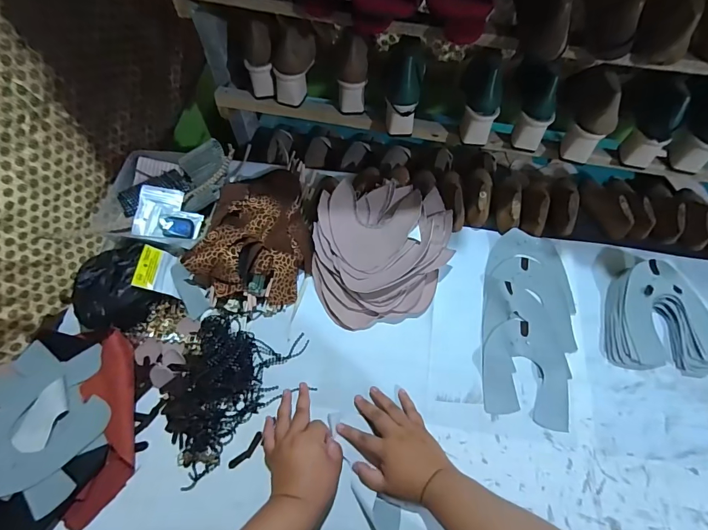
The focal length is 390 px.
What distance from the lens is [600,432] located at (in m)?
0.576

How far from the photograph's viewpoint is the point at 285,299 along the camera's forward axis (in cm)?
66.4

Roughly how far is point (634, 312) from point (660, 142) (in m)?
0.274

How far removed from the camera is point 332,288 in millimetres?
666

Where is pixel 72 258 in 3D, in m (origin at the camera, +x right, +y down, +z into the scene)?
(-0.543, -0.013, 0.750)

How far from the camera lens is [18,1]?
56.5 cm

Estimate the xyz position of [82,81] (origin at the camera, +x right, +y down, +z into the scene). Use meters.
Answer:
(-0.490, -0.331, 0.703)

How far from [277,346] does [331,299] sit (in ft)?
0.392

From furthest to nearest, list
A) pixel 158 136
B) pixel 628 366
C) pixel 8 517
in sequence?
pixel 158 136, pixel 628 366, pixel 8 517

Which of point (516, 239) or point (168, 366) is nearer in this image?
point (168, 366)

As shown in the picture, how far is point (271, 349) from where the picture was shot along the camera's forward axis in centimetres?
63.5

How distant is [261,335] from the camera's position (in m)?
0.645

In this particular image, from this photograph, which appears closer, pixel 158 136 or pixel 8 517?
pixel 8 517

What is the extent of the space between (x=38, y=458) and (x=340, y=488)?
416 mm

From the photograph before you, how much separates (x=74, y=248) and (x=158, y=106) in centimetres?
37.9

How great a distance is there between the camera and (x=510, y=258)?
28.01 inches

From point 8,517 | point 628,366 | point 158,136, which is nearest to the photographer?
point 8,517

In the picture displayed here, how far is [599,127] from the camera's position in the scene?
61.2 centimetres

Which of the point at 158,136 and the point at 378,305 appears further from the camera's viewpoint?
the point at 158,136

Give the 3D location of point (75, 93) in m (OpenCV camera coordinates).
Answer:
(-0.495, -0.305, 0.693)

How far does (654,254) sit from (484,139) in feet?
1.257

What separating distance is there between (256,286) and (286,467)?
0.927 feet

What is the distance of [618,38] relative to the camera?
49.2cm
